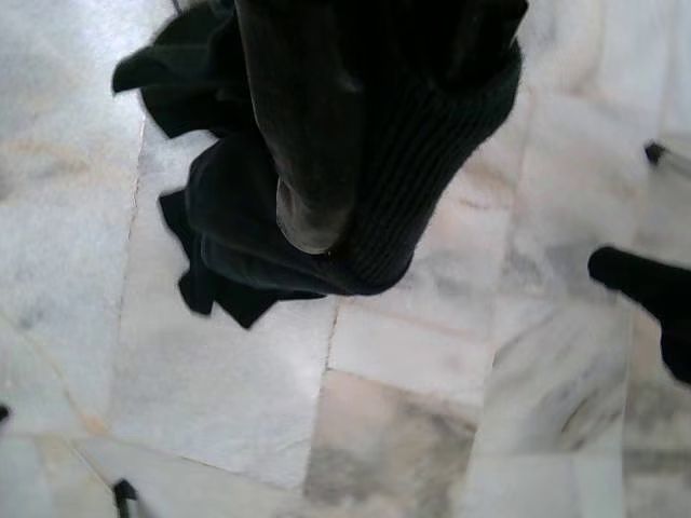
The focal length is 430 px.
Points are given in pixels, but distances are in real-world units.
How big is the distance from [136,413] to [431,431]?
0.491 metres

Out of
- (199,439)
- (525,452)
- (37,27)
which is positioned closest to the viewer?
(37,27)

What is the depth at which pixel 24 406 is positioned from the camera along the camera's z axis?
24.44 inches

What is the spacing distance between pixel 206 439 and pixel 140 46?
1.916ft

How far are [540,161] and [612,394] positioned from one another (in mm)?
497

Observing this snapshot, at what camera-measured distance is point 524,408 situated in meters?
0.820

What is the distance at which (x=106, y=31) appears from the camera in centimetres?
58.0

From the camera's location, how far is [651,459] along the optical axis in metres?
0.918

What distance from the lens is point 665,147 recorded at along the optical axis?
76.9 centimetres

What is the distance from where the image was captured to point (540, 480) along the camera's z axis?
0.859 m

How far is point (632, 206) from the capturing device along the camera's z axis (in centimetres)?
80.4

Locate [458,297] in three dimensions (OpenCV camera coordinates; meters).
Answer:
(0.194, 0.058, 0.748)

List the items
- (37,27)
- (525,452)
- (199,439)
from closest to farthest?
(37,27) → (199,439) → (525,452)

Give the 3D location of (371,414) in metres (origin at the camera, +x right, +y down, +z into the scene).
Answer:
(0.046, 0.260, 0.748)

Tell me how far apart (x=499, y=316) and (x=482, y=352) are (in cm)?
7.1

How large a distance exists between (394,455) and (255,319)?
358 mm

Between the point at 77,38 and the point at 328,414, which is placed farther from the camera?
the point at 328,414

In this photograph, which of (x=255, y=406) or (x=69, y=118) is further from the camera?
(x=255, y=406)

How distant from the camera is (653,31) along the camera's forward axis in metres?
0.756

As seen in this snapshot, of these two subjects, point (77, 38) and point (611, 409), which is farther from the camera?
point (611, 409)

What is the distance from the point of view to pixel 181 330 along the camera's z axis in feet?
2.149

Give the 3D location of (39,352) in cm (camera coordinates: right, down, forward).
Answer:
(-43.4, 12.7, 61.6)

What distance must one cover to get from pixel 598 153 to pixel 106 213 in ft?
2.652
